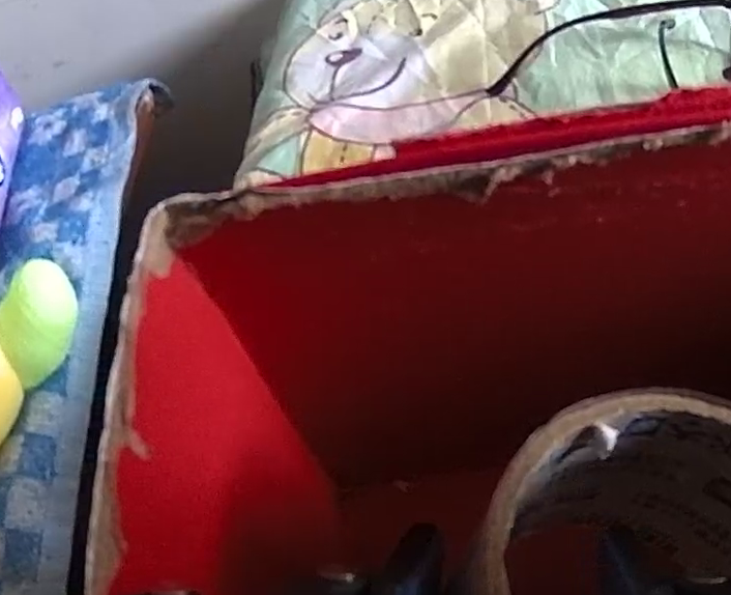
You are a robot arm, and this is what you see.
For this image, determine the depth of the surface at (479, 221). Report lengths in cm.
~15.1 cm.
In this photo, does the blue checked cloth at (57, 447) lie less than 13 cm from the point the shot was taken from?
No.
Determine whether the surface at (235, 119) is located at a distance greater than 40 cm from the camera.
Yes.
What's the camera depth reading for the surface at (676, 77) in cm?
~33.3 cm.
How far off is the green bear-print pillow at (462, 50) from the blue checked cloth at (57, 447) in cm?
~27.4 cm.
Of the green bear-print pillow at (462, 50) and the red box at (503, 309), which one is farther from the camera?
The green bear-print pillow.
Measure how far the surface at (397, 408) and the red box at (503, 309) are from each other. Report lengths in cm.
~4.8 cm.
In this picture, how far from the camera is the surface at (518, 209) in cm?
~14.8 cm.
